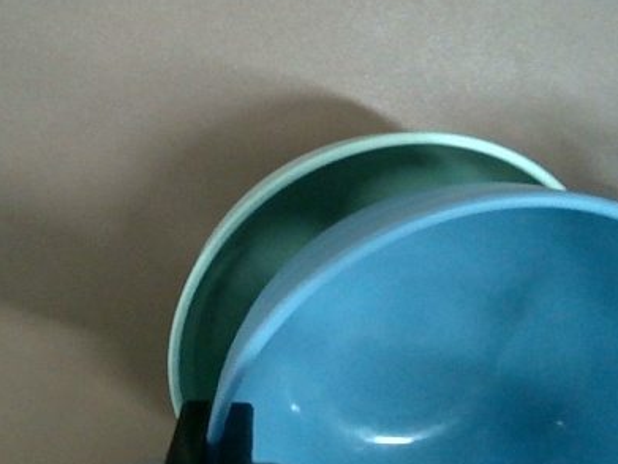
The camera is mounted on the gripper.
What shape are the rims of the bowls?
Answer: Round and curved
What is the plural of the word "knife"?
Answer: Knives
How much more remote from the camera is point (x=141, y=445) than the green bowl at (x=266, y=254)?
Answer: 3.9 cm
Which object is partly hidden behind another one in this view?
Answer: The green bowl is partly hidden behind the blue bowl.
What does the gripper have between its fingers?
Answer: The gripper has the rim of the blue bowl between its fingers.
